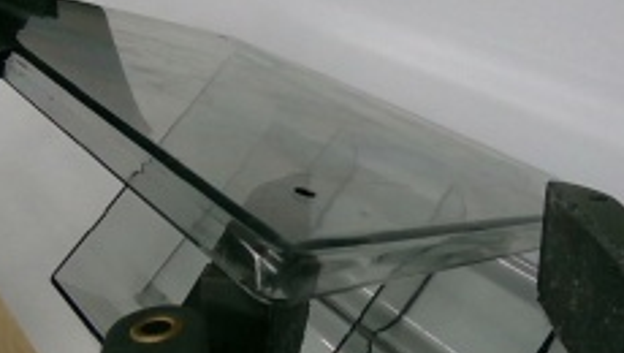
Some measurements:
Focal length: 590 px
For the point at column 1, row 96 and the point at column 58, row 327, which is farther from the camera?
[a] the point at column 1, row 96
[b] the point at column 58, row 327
[a] the point at column 1, row 96
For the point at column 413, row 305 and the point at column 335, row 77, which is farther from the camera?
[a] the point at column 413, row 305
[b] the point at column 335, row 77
[b] the point at column 335, row 77
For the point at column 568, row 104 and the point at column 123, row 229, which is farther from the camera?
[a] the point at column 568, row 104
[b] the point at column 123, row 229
[b] the point at column 123, row 229
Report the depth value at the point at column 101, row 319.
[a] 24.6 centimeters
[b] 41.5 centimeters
[a] 24.6 centimeters
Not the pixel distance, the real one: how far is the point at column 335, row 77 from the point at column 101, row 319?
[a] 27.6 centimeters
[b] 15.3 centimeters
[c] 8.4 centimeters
[b] 15.3 centimeters
